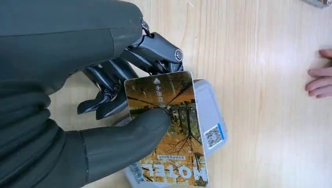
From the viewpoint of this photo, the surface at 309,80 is 33.8 cm away.
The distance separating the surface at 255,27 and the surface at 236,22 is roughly 4.1 cm.
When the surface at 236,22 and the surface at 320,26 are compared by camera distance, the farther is the surface at 320,26.
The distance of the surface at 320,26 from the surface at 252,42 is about 21.6 cm.
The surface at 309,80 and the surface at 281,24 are 14.3 cm apart.
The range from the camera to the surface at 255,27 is 25.6 cm.
